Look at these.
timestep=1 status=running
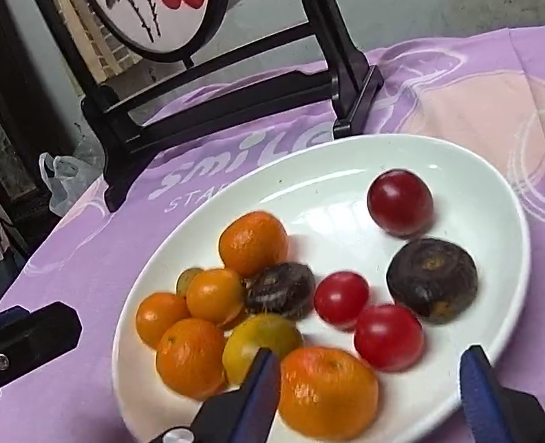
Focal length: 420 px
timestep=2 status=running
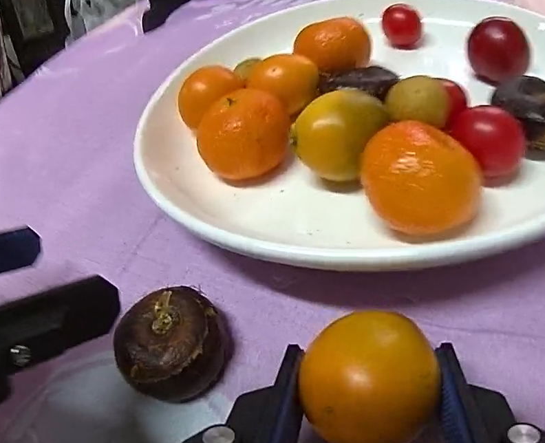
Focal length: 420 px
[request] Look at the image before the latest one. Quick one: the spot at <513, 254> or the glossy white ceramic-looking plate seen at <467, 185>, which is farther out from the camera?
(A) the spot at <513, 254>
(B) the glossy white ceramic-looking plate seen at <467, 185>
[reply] (B)
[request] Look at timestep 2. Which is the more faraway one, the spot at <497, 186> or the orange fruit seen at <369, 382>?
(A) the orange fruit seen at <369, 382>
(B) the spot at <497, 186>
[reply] (B)
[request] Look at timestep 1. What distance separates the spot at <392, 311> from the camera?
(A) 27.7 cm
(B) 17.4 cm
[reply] (B)
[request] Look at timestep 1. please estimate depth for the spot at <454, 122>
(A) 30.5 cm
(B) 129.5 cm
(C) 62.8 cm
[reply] (A)
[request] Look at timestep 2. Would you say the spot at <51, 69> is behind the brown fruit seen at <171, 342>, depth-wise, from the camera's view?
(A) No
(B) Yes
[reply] (B)
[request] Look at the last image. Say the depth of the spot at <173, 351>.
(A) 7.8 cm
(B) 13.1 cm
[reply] (B)
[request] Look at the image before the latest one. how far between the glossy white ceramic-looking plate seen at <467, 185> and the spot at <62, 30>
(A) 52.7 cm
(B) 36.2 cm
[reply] (A)
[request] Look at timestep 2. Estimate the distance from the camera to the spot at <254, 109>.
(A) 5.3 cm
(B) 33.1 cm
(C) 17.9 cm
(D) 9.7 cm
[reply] (C)
